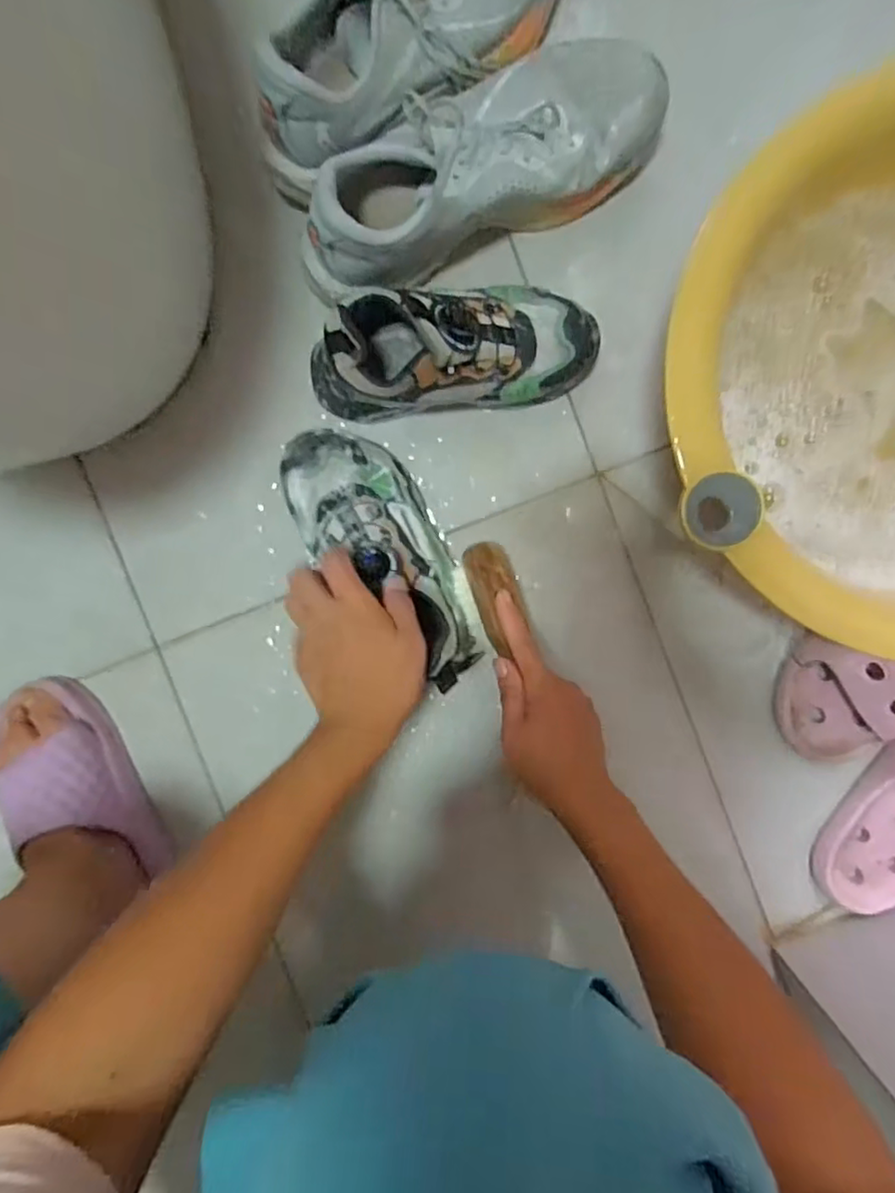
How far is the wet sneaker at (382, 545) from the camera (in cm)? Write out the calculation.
Edge pixels: (288, 442), (487, 650)
Physical span across the view ~ 22.6 cm
Span in the image = sqrt((487 - 288)**2 + (650 - 442)**2) = 288 px
Focal length ~ 640 px
Depth = focal length * physical span / span in the image = 640 * 22.6 / 288 = 50.2 cm
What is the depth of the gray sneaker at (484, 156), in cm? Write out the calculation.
Edge pixels: (302, 246), (669, 85)
Physical span across the view ~ 29.7 cm
Span in the image = sqrt((669 - 302)**2 + (246 - 85)**2) = 401 px
Depth = focal length * physical span / span in the image = 640 * 29.7 / 401 = 47.4 cm
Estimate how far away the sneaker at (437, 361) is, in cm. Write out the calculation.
Edge pixels: (311, 358), (600, 347)
Physical span across the view ~ 22.0 cm
Span in the image = sqrt((600 - 311)**2 + (358 - 347)**2) = 289 px
Depth = focal length * physical span / span in the image = 640 * 22.0 / 289 = 48.7 cm
